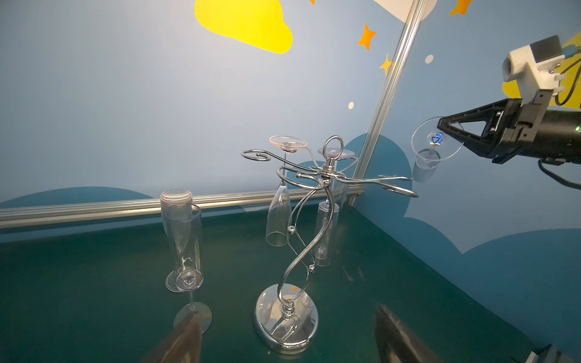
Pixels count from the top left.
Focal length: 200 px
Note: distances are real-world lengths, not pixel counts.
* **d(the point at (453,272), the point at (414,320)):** 0.315 metres.
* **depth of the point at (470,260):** 0.652 metres.
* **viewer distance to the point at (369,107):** 0.826 metres.
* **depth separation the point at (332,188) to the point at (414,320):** 0.201 metres.
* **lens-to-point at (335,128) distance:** 0.794 metres.
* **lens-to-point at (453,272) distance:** 0.691 metres.
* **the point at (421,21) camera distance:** 0.704 metres.
